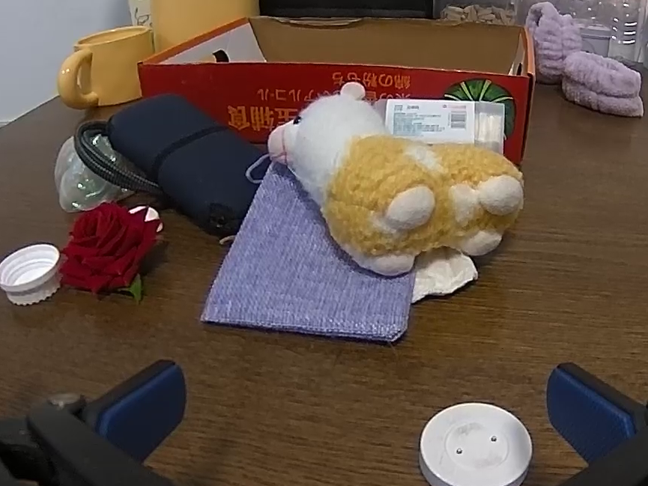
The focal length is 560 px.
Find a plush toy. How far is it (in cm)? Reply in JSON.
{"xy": [394, 199], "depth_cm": 24.1}
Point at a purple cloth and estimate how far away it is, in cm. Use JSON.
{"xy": [282, 277], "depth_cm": 26.7}
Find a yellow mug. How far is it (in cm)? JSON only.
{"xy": [103, 61], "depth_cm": 55.0}
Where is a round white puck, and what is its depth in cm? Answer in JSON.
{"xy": [477, 449], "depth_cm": 18.2}
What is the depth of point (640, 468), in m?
0.067
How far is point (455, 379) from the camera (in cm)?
22.5
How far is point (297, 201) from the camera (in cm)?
30.8
